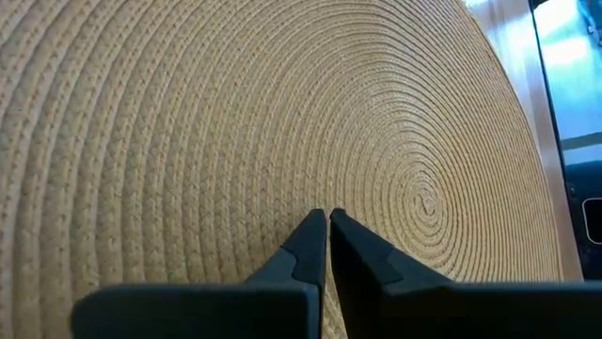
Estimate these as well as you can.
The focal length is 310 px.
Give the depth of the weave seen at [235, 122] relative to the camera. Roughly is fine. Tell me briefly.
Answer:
Approximately 11 cm.
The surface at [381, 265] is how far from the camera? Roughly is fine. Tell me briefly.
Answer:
7 cm, roughly.
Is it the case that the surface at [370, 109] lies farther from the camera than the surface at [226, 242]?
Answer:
Yes.
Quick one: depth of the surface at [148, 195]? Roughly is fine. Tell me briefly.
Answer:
Close to 9 cm.
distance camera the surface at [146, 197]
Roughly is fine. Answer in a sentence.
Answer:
The depth is 9 cm.
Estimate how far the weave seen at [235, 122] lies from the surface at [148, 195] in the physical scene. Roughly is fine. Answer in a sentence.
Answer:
My estimate is 4 cm.
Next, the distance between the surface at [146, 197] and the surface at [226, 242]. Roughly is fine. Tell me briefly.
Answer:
3 cm
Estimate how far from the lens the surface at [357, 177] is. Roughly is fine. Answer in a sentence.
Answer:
Its depth is about 14 cm.
